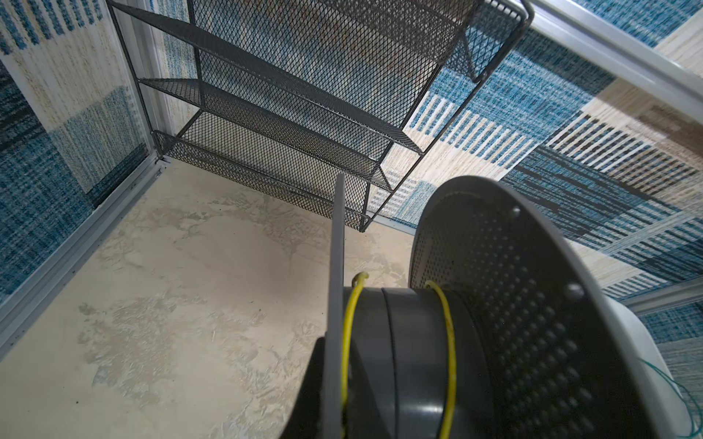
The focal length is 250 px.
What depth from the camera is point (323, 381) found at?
6.4 cm

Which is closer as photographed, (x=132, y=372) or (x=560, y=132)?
(x=132, y=372)

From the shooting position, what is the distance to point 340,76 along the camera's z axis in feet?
1.242

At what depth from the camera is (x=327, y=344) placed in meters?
0.070

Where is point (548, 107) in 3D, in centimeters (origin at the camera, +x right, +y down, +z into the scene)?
(31.4, -14.6, 36.3)

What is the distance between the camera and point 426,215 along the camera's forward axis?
17.2cm

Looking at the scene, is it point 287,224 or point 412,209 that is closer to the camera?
point 287,224

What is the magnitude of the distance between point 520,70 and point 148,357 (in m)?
0.588

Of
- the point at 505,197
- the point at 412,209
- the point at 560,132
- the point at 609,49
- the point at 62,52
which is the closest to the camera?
the point at 505,197

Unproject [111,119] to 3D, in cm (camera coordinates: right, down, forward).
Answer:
(-35.5, -13.7, 38.6)

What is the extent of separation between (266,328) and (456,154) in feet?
1.363

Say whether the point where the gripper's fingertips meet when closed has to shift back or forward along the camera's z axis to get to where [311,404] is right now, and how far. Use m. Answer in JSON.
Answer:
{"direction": "back", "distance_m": 0.030}

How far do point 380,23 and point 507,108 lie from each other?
233 mm

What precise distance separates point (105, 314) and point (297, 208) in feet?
0.991

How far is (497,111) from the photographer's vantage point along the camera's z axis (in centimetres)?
38.0

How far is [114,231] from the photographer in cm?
35.5

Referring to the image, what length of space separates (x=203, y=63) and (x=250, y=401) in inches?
17.66

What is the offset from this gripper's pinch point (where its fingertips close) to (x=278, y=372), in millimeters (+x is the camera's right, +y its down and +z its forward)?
(-76, 147, 230)

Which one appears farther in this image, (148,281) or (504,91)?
(504,91)

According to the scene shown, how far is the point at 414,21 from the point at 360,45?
91 mm

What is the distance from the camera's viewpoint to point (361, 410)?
2.52 inches

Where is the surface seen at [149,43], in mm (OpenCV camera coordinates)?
(-281, -236, 368)

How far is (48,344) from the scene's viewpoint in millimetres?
270

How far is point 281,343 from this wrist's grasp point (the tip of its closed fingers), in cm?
28.8

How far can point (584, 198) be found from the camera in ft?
1.532

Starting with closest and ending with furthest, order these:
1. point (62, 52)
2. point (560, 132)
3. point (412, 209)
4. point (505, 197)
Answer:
point (505, 197) → point (62, 52) → point (560, 132) → point (412, 209)

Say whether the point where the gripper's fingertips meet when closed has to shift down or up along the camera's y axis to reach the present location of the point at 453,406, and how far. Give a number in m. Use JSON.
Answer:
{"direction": "down", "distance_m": 0.028}
